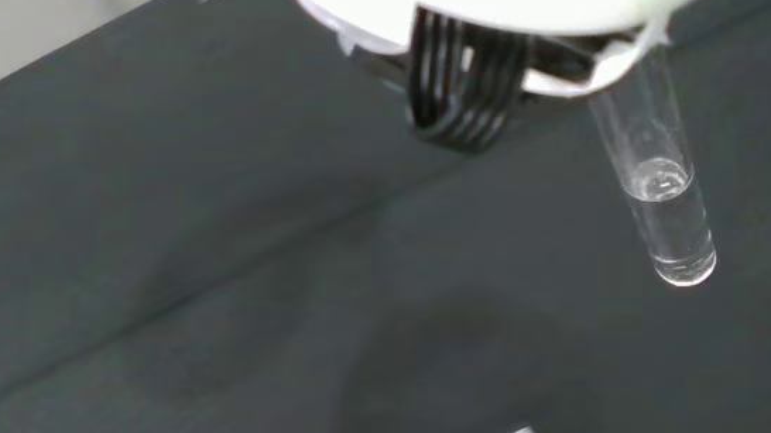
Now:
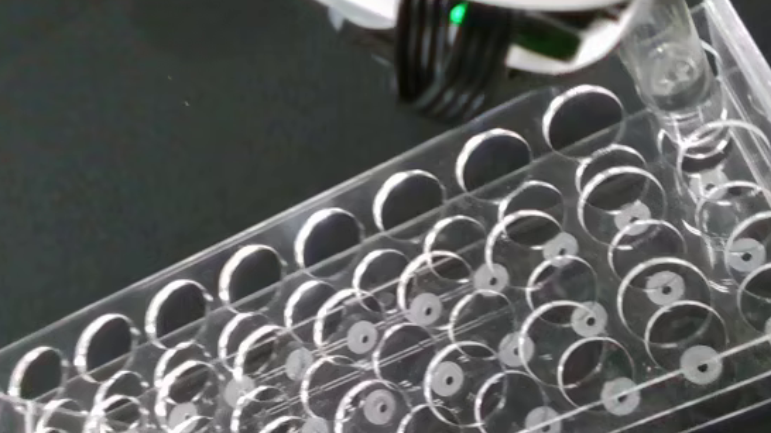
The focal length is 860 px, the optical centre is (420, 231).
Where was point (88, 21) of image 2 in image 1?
[93, 371]
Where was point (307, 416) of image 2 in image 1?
out of view
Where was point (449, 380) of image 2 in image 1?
out of view
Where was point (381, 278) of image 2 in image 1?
out of view
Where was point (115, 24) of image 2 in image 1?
[114, 375]
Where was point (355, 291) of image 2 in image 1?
out of view
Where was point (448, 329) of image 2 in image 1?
out of view
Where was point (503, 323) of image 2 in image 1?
out of view
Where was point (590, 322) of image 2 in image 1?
out of view
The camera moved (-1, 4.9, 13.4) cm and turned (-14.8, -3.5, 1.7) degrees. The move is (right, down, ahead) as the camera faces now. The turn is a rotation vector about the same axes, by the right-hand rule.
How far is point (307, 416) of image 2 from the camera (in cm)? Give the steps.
In image 1: out of view, so can't triangulate
Estimated depth ≈ 27.7 cm
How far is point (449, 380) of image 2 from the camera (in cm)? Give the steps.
In image 1: out of view, so can't triangulate
Estimated depth ≈ 26.7 cm
